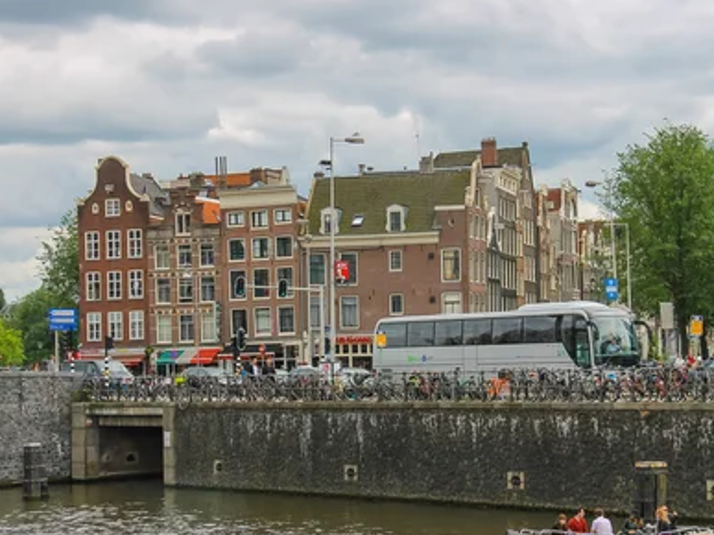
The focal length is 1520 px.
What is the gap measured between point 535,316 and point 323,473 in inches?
471

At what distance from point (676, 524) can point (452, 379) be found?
13621 mm

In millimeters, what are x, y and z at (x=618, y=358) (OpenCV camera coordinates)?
(10885, 3796, 62874)

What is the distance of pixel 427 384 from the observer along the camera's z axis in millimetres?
56386

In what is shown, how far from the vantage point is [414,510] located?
52.9 meters

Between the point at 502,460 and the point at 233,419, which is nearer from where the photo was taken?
the point at 502,460

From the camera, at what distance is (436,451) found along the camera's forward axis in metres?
54.3

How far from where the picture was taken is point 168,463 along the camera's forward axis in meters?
64.2

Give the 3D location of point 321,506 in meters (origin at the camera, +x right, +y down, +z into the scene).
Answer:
(-1.28, 8.72, 55.39)

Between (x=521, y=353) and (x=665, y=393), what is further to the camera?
(x=521, y=353)

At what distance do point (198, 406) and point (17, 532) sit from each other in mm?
13925

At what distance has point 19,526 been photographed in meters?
52.1

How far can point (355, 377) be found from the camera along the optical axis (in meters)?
64.5

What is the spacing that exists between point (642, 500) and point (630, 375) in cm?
830

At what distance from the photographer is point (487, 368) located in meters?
65.5

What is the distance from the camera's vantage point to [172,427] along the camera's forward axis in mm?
64368

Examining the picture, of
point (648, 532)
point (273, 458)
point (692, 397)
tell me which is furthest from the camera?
point (273, 458)

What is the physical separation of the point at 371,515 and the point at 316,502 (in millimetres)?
5179

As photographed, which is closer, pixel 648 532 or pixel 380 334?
pixel 648 532

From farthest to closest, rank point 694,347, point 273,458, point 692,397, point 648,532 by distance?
1. point 694,347
2. point 273,458
3. point 692,397
4. point 648,532

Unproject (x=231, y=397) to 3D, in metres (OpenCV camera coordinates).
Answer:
(-5.20, 5.40, 63.11)

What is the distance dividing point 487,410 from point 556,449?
3316mm

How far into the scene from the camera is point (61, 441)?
67.7 metres
